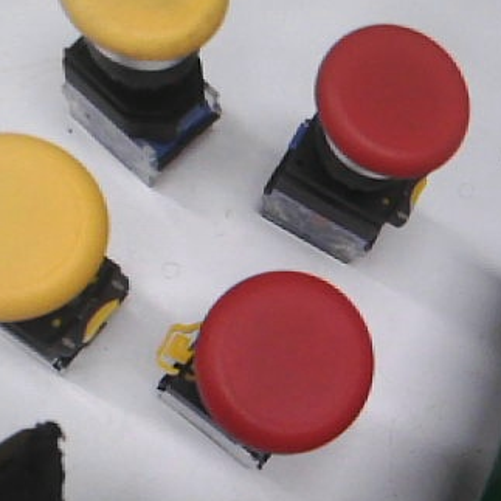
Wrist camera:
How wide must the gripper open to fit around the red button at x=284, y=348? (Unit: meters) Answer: Approx. 0.038 m.
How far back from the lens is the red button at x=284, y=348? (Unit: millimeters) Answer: Approx. 158 mm.
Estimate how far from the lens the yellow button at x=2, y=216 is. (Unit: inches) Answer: Approx. 5.9 in.
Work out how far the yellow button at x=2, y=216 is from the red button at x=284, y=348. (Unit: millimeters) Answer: Approx. 62 mm.
